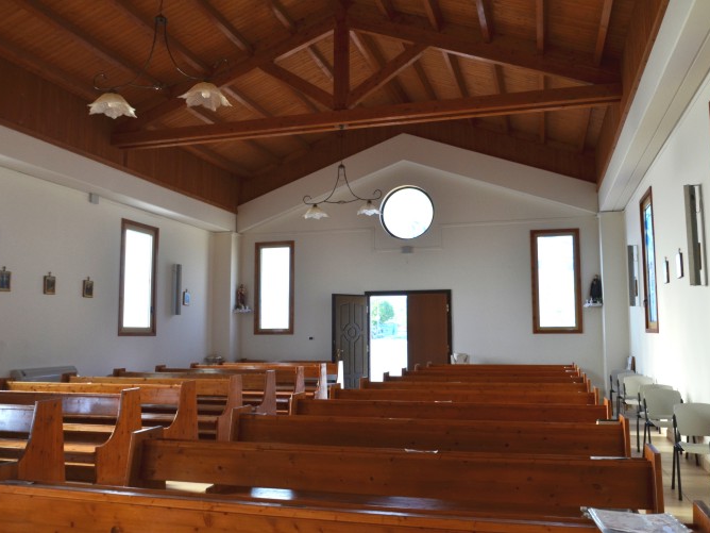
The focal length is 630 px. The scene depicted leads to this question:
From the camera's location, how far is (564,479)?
2.14 meters

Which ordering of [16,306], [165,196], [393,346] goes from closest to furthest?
[16,306]
[165,196]
[393,346]

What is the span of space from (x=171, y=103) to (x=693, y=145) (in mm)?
5990

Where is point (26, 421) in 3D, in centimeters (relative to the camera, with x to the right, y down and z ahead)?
(-178, 84, 345)

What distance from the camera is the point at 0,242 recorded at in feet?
22.4

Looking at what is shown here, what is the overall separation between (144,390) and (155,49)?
14.1 feet

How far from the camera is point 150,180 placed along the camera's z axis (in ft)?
29.1

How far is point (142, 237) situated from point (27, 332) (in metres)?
2.56

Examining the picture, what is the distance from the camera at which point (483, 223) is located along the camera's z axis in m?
10.2

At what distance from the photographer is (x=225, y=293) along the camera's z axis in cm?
1102

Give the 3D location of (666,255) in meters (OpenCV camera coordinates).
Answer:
(3.14, -0.11, 6.29)

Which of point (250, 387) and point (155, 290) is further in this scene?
point (155, 290)

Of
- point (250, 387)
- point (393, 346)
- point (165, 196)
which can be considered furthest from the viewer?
point (393, 346)

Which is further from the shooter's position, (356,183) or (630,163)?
(356,183)

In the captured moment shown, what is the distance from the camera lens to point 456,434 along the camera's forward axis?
313 cm

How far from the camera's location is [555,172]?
31.9ft

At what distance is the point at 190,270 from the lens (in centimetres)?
1044

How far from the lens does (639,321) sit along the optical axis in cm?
831

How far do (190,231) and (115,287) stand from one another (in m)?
2.11

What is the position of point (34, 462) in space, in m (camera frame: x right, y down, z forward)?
(-1.41, 0.86, 2.80)

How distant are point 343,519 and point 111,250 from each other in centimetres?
784

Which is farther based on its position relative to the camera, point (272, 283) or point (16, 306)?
point (272, 283)

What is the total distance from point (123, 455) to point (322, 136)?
25.7ft
